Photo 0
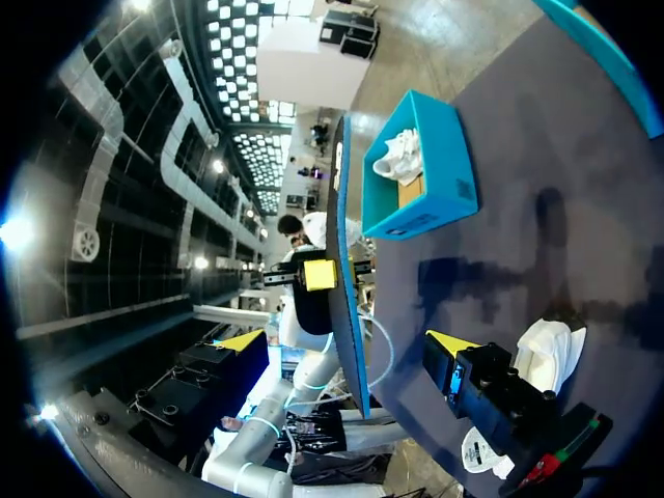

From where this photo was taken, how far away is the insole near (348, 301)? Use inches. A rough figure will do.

roughly 5 inches

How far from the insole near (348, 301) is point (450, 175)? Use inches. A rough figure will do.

roughly 14 inches

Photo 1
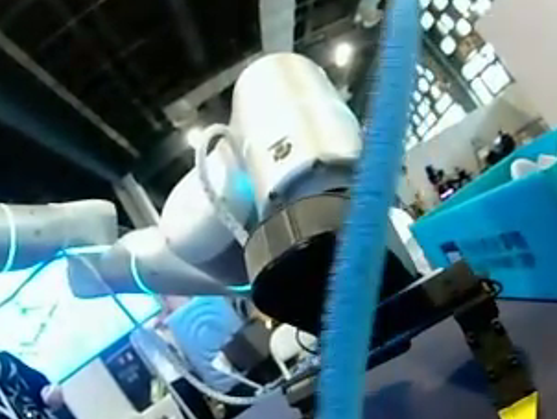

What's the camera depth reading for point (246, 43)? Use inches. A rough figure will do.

roughly 245 inches

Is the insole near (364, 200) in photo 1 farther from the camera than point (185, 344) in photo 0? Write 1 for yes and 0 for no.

0

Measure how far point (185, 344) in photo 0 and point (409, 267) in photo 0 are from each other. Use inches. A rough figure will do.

roughly 271 inches

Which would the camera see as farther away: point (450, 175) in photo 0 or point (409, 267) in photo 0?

point (409, 267) in photo 0

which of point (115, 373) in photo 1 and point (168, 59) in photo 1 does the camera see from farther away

point (168, 59) in photo 1

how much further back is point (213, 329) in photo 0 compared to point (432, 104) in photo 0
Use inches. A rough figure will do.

roughly 216 inches

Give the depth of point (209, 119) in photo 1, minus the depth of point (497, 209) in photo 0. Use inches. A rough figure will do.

257 inches

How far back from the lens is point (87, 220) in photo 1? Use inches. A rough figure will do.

roughly 23 inches

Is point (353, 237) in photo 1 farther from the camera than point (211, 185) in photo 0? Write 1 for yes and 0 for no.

0

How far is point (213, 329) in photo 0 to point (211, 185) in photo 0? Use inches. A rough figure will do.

roughly 186 inches

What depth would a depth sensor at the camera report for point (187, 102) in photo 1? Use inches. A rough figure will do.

roughly 255 inches

